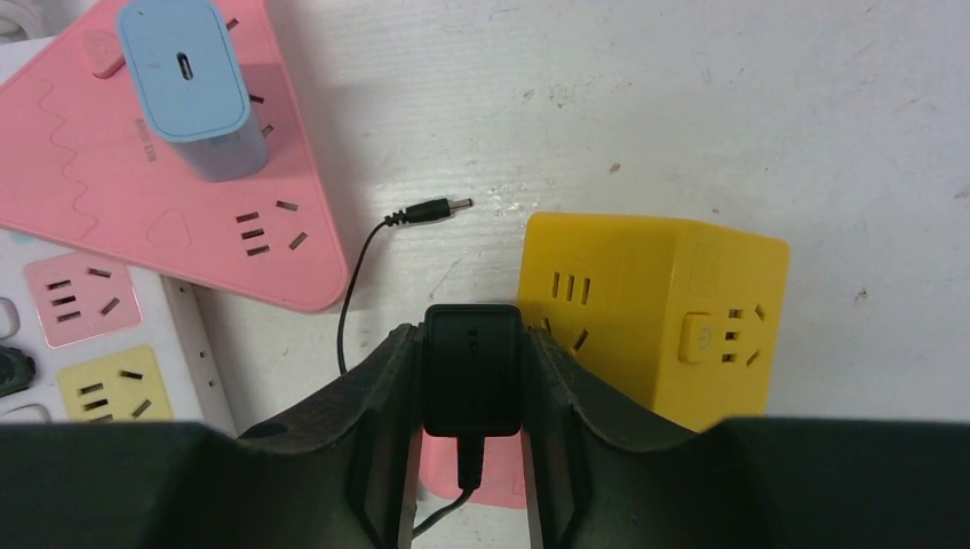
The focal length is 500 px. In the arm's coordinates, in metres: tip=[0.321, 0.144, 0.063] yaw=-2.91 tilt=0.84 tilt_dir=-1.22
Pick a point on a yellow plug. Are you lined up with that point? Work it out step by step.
Yellow plug: at (651, 292)
Spot straight below the gripper: (471, 334)
Gap right in the image ≈ 0.048 m
Gap up in the image ≈ 0.014 m
Image right, in the arm's axes = (cos(yaw), sin(yaw)) = (cos(-2.91), sin(-2.91)) = (-0.973, -0.230)
Image up, in the arm's axes = (-sin(yaw), cos(yaw)) = (0.230, -0.973)
Move = gap right × image right + gap up × image up = 0.048 × (-0.973, -0.230) + 0.014 × (0.230, -0.973) = (-0.043, -0.025) m
Target = tip + move = (0.321, 0.144) + (-0.043, -0.025) = (0.278, 0.119) m
Length of the move = √((-0.043)² + (-0.025)²) = 0.050 m
Lined up (within 0.02 m)? 0.050 ≥ 0.02, so no
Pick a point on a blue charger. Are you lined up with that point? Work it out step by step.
Blue charger: at (173, 34)
Spot straight below the gripper: (471, 334)
Gap right in the image ≈ -0.082 m
Gap up in the image ≈ 0.086 m
Image right, in the arm's axes = (cos(yaw), sin(yaw)) = (cos(-2.91), sin(-2.91)) = (-0.973, -0.230)
Image up, in the arm's axes = (-sin(yaw), cos(yaw)) = (0.230, -0.973)
Move = gap right × image right + gap up × image up = -0.082 × (-0.973, -0.230) + 0.086 × (0.230, -0.973) = (0.100, -0.065) m
Target = tip + move = (0.321, 0.144) + (0.100, -0.065) = (0.421, 0.079) m
Length of the move = √(0.100² + (-0.065)²) = 0.119 m
Lined up (within 0.02 m)? 0.119 ≥ 0.02, so no
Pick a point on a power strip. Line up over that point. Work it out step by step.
Power strip: at (102, 319)
Spot straight below the gripper: (471, 334)
Gap right in the image ≈ -0.149 m
Gap up in the image ≈ -0.001 m
Image right, in the arm's axes = (cos(yaw), sin(yaw)) = (cos(-2.91), sin(-2.91)) = (-0.973, -0.230)
Image up, in the arm's axes = (-sin(yaw), cos(yaw)) = (0.230, -0.973)
Move = gap right × image right + gap up × image up = -0.149 × (-0.973, -0.230) + (-0.001) × (0.230, -0.973) = (0.145, 0.035) m
Target = tip + move = (0.321, 0.144) + (0.145, 0.035) = (0.466, 0.179) m
Length of the move = √(0.145² + 0.035²) = 0.149 m
Lined up to begin with (within 0.02 m)? 0.149 ≥ 0.02, so no
